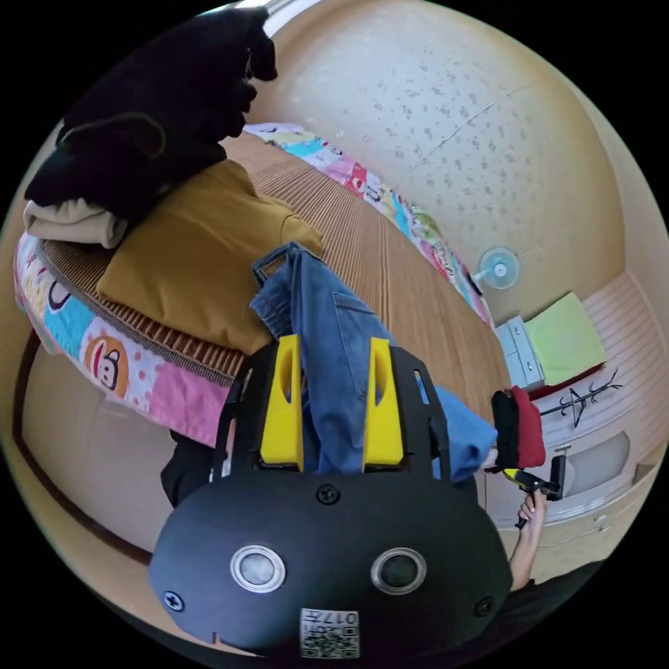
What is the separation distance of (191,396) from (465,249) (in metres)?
1.905

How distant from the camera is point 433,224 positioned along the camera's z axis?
1096 mm

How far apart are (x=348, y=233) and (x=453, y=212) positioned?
4.188ft

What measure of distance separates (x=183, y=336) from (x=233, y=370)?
0.064 meters

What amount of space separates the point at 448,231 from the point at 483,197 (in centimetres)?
40.5

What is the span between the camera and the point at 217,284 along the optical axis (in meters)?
0.176

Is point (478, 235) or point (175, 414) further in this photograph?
point (478, 235)

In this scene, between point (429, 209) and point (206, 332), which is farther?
point (429, 209)

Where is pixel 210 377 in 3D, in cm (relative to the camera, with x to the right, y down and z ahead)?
(-12.8, 3.5, 17.1)

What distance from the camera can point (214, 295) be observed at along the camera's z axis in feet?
0.571

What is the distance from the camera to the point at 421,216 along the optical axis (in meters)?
1.076

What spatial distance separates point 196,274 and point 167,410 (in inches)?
5.40

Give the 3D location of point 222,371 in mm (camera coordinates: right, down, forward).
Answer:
(-117, 30, 179)

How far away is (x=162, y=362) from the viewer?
0.475 ft

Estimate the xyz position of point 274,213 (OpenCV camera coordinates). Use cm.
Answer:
(-9.1, -18.7, 24.2)

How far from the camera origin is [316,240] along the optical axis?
280 mm

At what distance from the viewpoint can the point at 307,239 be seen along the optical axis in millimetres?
266

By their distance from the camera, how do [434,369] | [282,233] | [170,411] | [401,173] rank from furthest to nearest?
1. [401,173]
2. [434,369]
3. [282,233]
4. [170,411]

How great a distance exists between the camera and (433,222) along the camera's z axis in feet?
3.630

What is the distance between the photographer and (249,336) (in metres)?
0.185

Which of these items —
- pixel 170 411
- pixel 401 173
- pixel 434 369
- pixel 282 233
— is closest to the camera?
pixel 170 411

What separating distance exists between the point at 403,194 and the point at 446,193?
0.314 metres

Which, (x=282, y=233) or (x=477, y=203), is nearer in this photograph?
(x=282, y=233)
